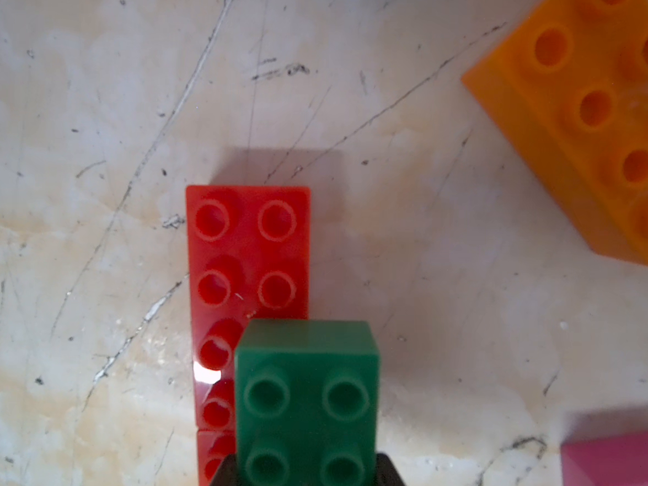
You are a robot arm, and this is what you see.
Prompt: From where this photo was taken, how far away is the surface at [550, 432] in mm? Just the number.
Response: 130

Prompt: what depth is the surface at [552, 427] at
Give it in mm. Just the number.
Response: 129

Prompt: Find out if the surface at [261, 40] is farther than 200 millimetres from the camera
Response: no

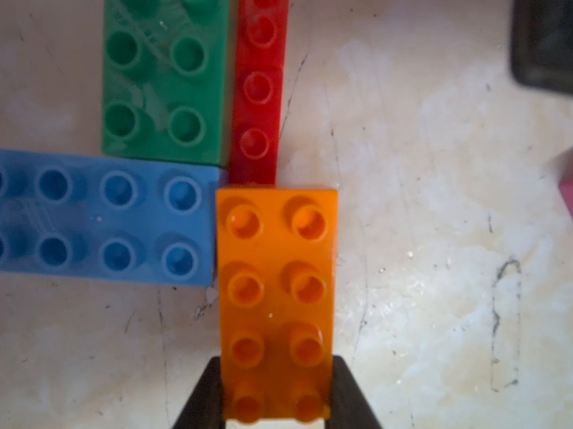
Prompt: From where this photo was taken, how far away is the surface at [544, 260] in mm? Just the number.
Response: 126

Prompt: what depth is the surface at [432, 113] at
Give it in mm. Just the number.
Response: 116

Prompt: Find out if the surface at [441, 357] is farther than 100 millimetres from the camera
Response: yes

